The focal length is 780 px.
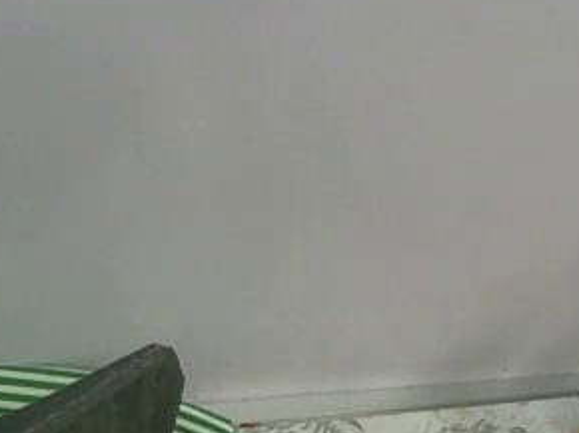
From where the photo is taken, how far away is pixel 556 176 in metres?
0.542

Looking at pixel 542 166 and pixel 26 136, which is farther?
pixel 542 166

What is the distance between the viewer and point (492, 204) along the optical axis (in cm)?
54.4

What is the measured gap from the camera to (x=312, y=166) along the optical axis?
0.475 meters

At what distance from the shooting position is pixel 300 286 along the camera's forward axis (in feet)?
1.807

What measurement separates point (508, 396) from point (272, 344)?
25.8 cm

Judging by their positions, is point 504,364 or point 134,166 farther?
point 504,364

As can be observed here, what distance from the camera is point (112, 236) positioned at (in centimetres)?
47.4

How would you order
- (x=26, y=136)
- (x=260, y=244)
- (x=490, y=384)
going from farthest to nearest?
(x=490, y=384), (x=260, y=244), (x=26, y=136)

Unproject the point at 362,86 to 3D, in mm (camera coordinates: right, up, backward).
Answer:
(42, 73, -442)

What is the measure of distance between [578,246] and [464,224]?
127mm

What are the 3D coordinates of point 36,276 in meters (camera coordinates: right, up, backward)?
(-0.145, -0.036, -0.481)

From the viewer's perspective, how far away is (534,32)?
1.459 ft

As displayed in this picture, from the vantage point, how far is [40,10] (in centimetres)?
36.8

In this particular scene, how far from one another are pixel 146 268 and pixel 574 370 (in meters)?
0.481

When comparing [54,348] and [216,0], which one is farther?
[54,348]

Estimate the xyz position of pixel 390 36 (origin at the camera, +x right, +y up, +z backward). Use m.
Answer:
(0.055, 0.096, -0.422)

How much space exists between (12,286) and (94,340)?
0.075 metres

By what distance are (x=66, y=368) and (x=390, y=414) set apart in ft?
0.866

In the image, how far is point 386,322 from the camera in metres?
0.614

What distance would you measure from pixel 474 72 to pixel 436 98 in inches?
1.06

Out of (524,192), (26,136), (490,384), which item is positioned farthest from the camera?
(490,384)

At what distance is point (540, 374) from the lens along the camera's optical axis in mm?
744
